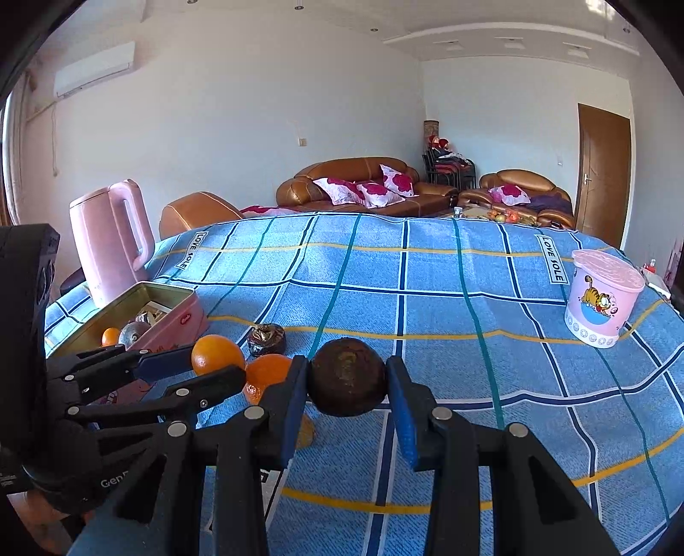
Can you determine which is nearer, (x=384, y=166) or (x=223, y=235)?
(x=223, y=235)

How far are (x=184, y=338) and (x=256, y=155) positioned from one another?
251.8 cm

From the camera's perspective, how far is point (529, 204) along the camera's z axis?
2476 mm

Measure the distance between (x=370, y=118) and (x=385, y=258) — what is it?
11.347 ft

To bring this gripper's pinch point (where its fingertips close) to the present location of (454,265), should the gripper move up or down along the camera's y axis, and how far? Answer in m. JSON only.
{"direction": "up", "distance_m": 0.075}

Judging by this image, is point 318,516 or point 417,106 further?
point 417,106

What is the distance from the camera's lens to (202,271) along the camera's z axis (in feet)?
1.310

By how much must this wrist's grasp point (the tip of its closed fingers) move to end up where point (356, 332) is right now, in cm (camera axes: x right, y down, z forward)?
(1.0, 0.0, 12.7)

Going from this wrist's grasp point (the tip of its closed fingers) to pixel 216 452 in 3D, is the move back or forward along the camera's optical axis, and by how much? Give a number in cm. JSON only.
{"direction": "back", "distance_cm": 6.9}

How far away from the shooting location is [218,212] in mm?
1126

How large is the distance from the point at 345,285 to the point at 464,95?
4.542m

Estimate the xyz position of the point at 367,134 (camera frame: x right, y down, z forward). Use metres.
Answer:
(0.294, -2.104, 2.991)

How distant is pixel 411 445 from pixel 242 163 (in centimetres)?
264.8

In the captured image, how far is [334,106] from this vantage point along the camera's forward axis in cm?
253.0

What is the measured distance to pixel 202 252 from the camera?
0.429 metres

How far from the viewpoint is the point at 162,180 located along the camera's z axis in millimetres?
1694

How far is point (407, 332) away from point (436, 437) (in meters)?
0.187

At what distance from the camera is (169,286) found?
28.3 centimetres

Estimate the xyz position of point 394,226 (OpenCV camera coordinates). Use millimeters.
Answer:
(75, -103, 385)

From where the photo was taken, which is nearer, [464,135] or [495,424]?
[495,424]

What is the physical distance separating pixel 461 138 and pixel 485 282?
428.8 centimetres

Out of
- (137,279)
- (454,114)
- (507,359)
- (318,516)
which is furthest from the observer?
(454,114)

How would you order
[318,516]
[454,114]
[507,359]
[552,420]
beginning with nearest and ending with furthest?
[318,516]
[552,420]
[507,359]
[454,114]

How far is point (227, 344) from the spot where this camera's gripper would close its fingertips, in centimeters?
8.1

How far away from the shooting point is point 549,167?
2575 mm

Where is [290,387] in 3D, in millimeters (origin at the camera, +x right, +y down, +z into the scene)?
(-20, 34, 90)

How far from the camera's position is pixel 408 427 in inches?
2.87
